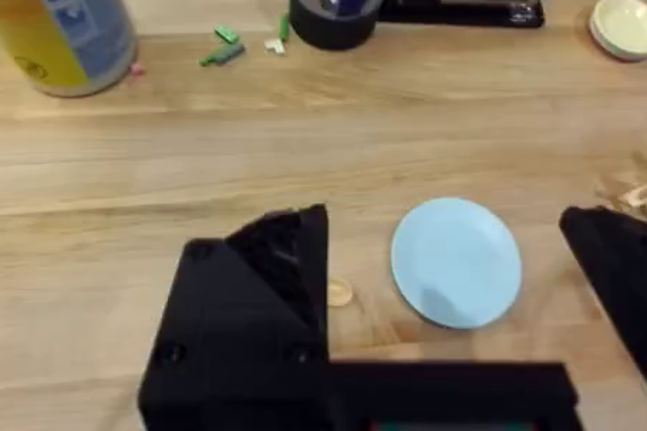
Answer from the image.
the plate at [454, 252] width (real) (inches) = 4.5
